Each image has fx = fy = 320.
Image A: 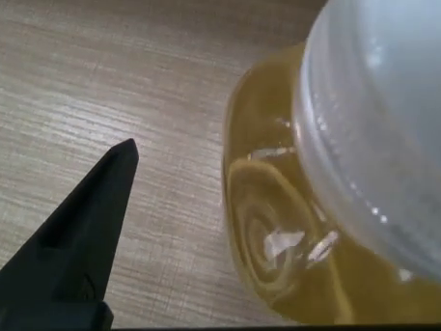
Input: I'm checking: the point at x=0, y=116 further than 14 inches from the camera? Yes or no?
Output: No
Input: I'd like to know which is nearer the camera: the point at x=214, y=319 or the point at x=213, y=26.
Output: point at x=214, y=319
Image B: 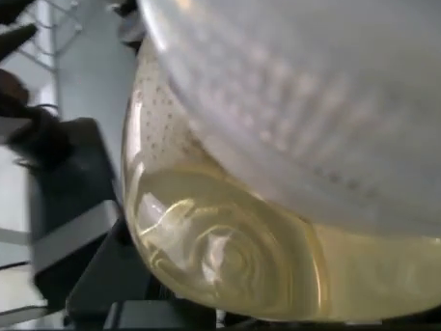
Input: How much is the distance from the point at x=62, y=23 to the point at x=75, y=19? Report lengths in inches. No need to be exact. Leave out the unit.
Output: 8
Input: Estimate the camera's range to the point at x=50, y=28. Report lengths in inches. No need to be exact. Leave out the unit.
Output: 123
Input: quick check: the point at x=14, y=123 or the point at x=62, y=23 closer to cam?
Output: point at x=14, y=123
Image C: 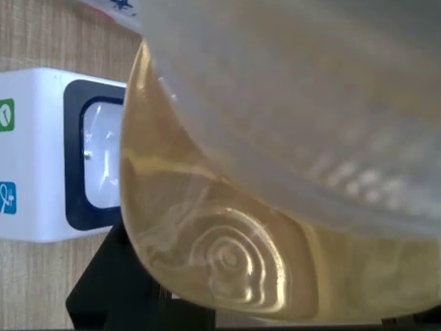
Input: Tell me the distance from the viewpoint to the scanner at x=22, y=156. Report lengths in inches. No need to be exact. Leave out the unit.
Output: 7
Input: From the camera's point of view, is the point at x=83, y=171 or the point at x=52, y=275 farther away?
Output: point at x=52, y=275
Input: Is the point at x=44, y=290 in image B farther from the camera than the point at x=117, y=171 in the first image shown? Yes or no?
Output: Yes
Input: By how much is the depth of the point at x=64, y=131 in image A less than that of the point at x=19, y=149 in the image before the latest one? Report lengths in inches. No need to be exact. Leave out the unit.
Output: 11
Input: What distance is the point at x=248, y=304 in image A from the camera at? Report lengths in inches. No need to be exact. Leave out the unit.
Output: 7
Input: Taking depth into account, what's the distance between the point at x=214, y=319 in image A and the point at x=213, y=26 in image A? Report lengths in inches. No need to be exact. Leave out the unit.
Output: 8
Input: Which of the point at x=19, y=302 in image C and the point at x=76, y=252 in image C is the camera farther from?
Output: point at x=76, y=252 in image C
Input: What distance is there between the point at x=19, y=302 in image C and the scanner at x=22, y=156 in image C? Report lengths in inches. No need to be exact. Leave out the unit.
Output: 4
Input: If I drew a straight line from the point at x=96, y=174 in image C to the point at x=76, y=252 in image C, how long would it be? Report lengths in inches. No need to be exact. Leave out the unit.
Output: 3
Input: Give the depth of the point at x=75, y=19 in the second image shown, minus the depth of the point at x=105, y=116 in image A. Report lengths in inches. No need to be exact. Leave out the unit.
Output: 107
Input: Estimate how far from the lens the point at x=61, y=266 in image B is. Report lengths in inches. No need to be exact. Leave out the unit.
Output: 17
